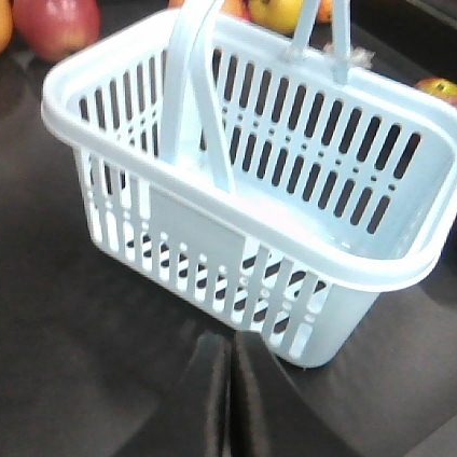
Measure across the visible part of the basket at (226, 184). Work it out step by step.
Real span ≈ 23.0 cm
Edges: (141, 272), (348, 60)
Apparent span = √((348 − 141)² + (272 − 60)²) = 296 px
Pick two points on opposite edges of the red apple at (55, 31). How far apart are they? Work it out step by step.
Real span ≈ 8.6 cm
Edges: (18, 31), (98, 31)
Apparent span = 98 − 18 = 80 px
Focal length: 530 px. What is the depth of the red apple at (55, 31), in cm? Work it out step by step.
Depth = focal length × real span / apparent span = 530 × 8.6 / 80 = 57.0 cm
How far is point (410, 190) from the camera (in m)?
0.431
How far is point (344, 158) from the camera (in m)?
0.456
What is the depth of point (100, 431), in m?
0.351
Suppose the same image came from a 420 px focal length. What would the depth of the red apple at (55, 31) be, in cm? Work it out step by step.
Depth = focal length × real span / apparent span = 420 × 8.6 / 80 = 45.1 cm
